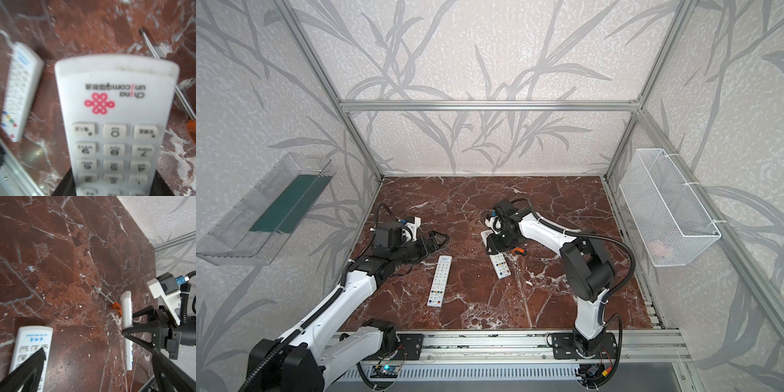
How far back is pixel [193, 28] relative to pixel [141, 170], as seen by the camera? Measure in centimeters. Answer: 4.3
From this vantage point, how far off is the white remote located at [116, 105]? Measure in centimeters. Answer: 4.9
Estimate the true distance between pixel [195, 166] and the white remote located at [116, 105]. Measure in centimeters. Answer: 13.6
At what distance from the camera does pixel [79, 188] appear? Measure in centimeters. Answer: 6.8
